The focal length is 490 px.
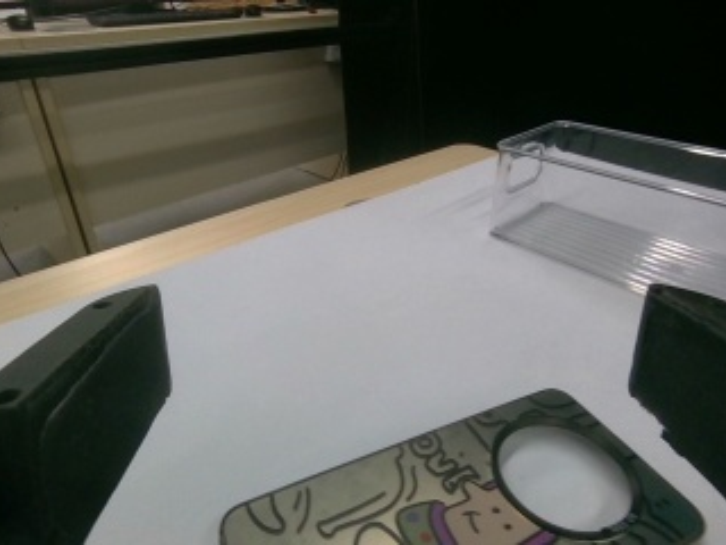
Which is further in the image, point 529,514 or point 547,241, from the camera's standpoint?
point 547,241

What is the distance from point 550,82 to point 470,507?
1.12 meters

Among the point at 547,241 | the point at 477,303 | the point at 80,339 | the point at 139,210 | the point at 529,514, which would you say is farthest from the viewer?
the point at 139,210

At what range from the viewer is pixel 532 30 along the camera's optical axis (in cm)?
110.6

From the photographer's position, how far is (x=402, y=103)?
1.42m

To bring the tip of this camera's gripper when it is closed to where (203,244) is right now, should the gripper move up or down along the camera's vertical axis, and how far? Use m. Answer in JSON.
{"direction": "up", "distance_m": 0.032}

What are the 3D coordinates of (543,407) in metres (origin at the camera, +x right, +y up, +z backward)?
(0.081, -0.061, -0.225)

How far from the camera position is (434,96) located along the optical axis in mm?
1413

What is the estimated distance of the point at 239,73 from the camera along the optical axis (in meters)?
1.49

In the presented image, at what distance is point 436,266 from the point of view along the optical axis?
35.3 centimetres

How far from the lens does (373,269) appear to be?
35.0cm

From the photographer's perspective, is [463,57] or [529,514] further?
[463,57]

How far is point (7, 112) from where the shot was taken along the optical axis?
112.1cm

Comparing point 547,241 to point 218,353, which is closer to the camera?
point 218,353

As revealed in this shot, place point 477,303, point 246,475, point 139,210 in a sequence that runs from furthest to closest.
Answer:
point 139,210, point 477,303, point 246,475

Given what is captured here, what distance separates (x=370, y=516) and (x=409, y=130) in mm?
1407

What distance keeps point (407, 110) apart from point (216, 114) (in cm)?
57.9

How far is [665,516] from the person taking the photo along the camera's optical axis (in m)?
0.18

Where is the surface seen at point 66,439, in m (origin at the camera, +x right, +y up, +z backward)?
(-0.038, -0.021, -0.062)

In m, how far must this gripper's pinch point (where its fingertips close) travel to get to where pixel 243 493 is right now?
0.13

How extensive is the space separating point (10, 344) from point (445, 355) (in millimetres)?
247

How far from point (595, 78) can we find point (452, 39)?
423mm

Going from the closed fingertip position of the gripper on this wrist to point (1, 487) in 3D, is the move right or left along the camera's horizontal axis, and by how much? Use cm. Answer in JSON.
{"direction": "left", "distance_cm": 4.9}

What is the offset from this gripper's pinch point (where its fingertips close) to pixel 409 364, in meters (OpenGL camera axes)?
(0.019, -0.042, -0.153)

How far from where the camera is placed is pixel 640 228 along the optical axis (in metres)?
0.31

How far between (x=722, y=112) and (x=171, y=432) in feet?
3.32

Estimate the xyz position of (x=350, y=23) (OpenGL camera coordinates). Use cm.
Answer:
(-3.4, 64.3, -127.0)
